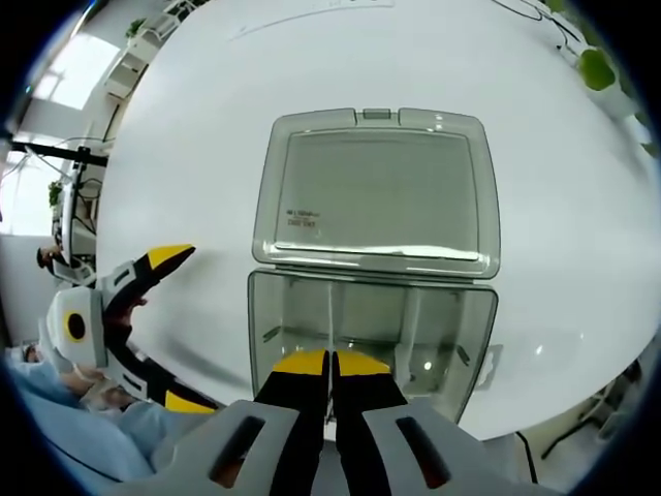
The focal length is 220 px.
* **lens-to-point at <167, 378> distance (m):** 0.140
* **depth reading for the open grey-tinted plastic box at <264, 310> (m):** 0.154
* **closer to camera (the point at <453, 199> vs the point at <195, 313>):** point at <453, 199>
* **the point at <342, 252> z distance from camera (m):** 0.140
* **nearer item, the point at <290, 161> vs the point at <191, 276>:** point at <290, 161>
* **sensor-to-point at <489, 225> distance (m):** 0.114
